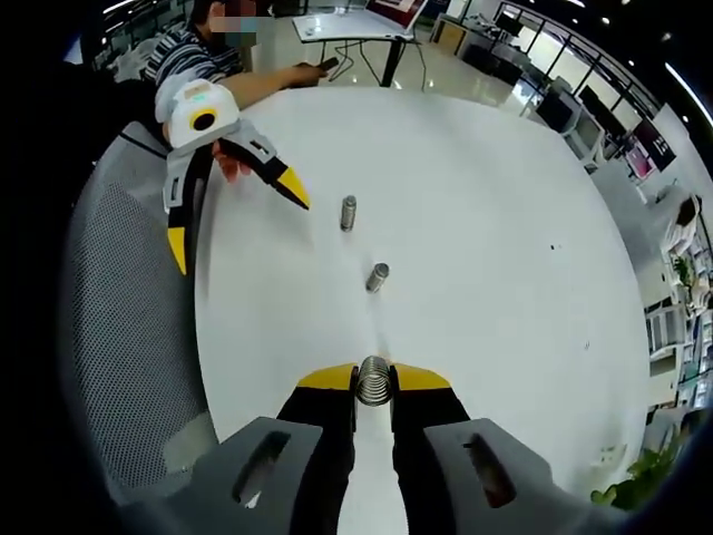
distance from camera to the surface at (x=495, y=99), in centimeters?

235.4 centimeters.

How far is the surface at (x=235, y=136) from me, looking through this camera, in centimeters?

Somewhere near 19.4 centimeters.

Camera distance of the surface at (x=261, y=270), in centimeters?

Close to 25.8 centimeters.

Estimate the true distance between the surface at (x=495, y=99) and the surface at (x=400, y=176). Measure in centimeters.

My estimate is 347.7 centimeters.

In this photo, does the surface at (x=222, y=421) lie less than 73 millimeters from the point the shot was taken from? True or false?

False.

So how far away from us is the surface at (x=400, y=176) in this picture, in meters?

0.346 meters from the camera.

